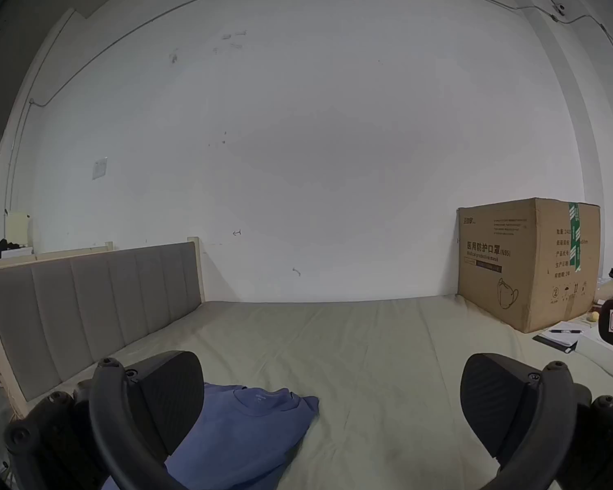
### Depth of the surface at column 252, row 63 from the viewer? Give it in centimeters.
120.1

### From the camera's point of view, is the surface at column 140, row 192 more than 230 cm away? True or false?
false

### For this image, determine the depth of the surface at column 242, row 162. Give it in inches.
49.3

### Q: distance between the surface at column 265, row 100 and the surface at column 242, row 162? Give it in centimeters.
40.3

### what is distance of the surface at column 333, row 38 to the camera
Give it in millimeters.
1124

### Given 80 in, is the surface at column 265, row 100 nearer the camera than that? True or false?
true

